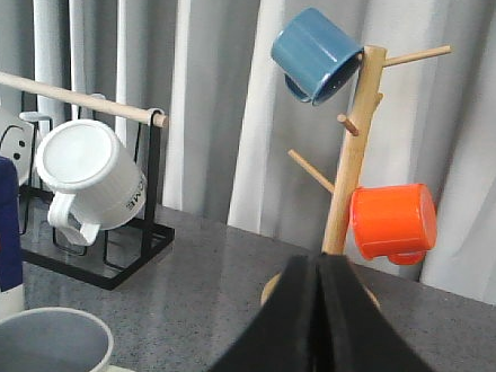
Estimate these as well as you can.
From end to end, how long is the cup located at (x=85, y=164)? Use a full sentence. Lengthwise, the cup located at (x=85, y=164) comes in at around 11.5 cm.
